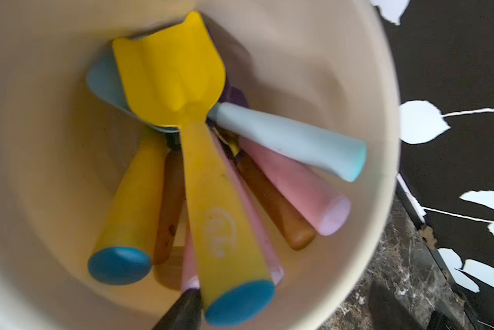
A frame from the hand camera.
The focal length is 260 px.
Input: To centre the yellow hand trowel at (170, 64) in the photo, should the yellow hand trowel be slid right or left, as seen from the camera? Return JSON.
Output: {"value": "right"}
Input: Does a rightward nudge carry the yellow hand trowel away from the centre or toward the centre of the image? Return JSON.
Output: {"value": "toward the centre"}
